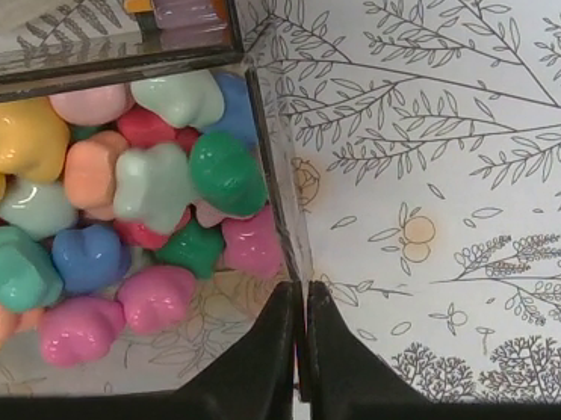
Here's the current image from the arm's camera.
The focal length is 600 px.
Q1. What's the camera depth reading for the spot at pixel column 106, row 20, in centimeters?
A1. 17.1 centimetres.

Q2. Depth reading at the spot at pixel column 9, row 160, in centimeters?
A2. 14.4 centimetres.

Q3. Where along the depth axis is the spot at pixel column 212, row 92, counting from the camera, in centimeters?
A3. 14.8 centimetres.

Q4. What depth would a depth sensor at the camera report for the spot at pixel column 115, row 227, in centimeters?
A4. 16.3 centimetres.

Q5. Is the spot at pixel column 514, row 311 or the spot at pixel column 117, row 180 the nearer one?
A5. The spot at pixel column 117, row 180.

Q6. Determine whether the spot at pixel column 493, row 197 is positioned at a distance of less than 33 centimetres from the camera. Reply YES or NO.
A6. YES.

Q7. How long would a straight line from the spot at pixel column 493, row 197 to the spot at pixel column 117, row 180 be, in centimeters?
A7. 11.3 centimetres.

